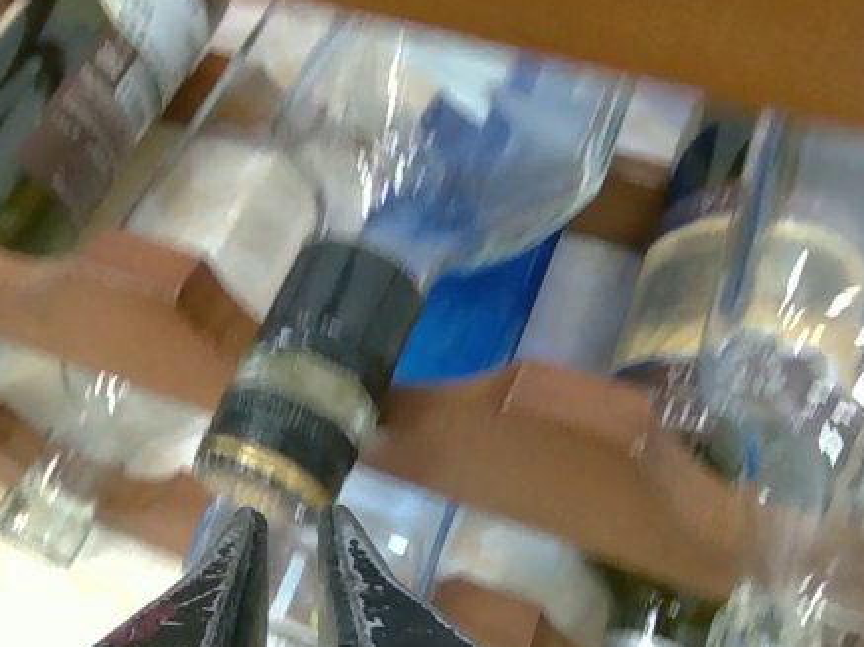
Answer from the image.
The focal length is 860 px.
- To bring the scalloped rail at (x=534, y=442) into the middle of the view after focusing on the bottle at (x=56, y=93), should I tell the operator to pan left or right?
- right
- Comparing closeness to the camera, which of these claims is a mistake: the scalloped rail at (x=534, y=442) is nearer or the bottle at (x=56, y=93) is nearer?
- the bottle is nearer
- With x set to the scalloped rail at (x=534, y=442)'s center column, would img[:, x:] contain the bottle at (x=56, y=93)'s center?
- no
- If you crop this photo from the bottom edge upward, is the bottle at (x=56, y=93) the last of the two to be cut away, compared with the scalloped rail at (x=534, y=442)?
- yes
